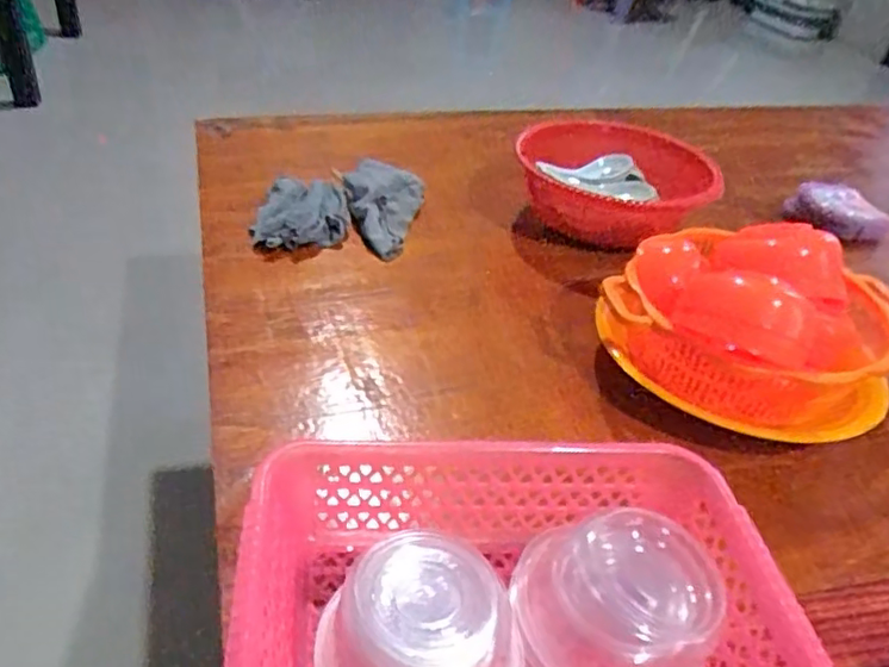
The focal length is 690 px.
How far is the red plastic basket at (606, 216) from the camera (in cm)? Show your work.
Edges: (523, 177), (724, 190)
Actual span ≈ 24.6 cm
Apparent span = √((724 - 523)² + (190 - 177)²) = 201 px
Distance = focal length · actual span / apparent span = 690 · 24.6 / 201 = 84.4 cm
